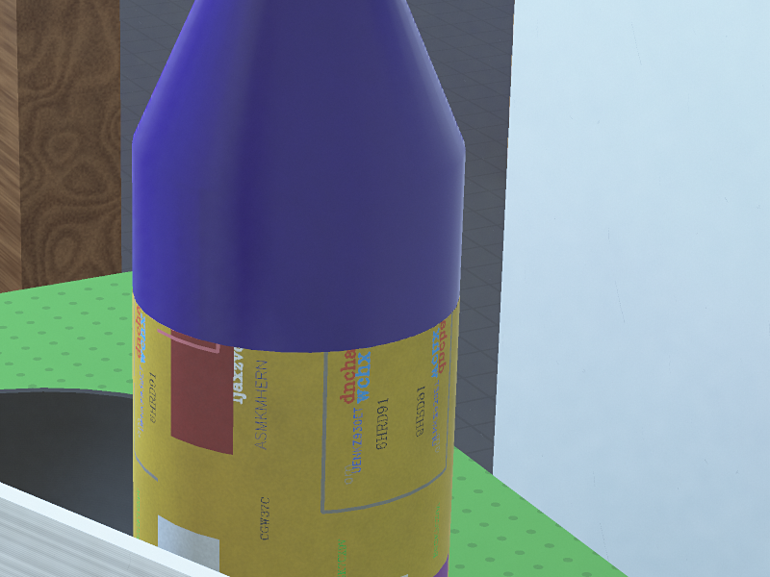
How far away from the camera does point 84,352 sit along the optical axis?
1005 millimetres

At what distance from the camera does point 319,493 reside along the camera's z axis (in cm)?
64.0

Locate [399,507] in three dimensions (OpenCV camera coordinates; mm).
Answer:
(3, 50, 651)

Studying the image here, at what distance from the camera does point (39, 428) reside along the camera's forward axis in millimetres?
867

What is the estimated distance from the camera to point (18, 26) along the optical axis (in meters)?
1.944

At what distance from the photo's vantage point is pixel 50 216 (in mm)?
2006

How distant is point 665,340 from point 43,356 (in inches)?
9.46

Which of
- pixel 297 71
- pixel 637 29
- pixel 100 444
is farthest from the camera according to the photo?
pixel 637 29

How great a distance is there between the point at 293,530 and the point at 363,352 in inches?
1.78

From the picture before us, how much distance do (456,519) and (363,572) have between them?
0.240 metres

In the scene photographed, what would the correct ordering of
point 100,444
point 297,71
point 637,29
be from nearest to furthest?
1. point 297,71
2. point 100,444
3. point 637,29

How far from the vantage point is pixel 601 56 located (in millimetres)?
1089

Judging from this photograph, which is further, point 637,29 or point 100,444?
point 637,29

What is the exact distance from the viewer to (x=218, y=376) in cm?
63.3

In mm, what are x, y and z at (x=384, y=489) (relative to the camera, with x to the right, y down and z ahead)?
(0, 46, 646)

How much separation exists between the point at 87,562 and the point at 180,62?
112mm

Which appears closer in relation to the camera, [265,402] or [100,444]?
[265,402]

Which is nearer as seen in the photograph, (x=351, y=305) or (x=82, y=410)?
(x=351, y=305)

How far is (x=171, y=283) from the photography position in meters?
0.633

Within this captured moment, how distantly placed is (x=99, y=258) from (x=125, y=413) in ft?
3.875

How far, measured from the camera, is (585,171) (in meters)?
1.112

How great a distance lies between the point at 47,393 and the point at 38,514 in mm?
252

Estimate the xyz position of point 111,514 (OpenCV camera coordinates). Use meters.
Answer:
(-0.083, 0.068, 0.857)
